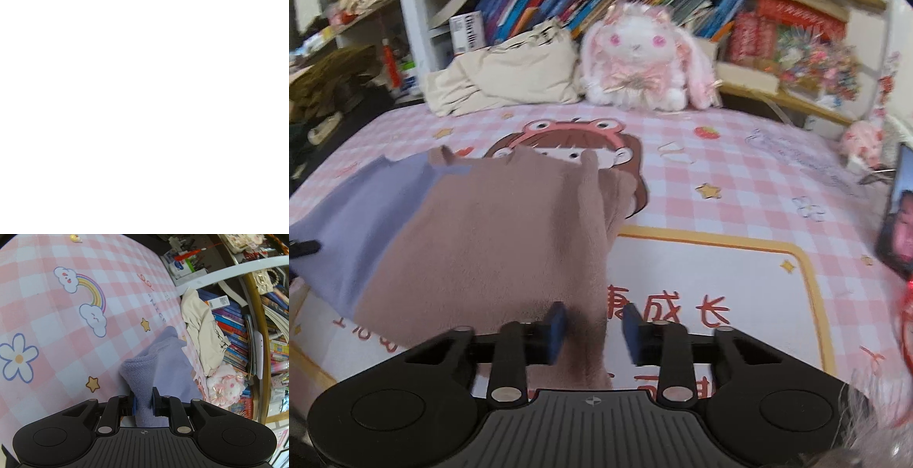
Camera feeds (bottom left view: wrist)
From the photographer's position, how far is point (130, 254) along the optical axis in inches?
9.83

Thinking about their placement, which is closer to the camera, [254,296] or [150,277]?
[150,277]

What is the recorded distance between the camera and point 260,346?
401 mm

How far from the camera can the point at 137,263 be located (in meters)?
0.27

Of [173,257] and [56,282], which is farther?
[173,257]

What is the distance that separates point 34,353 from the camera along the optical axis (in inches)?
3.28

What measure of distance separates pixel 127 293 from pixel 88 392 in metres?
0.17

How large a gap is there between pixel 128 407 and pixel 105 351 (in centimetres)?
7.6

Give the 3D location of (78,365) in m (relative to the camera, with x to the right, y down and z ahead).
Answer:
(-0.063, 0.007, 0.117)

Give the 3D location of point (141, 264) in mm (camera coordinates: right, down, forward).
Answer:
(-11, -235, 281)

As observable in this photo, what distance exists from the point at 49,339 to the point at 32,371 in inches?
1.29

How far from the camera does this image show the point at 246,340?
502 millimetres

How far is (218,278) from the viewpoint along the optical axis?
38.5cm

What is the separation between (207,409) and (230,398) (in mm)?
539

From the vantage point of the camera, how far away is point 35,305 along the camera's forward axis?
85 mm

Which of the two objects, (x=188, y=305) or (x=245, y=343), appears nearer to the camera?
(x=188, y=305)

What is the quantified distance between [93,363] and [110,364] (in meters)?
0.02

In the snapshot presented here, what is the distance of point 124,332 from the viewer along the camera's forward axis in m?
0.18

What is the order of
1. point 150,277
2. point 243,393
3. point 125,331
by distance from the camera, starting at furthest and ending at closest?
point 243,393 > point 150,277 > point 125,331

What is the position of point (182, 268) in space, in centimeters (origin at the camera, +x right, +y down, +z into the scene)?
(16.2, -39.2, 47.6)

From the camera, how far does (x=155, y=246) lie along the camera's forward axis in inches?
14.72

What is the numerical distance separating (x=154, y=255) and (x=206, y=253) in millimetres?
386

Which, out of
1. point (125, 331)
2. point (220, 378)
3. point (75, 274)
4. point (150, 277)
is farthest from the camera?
point (220, 378)
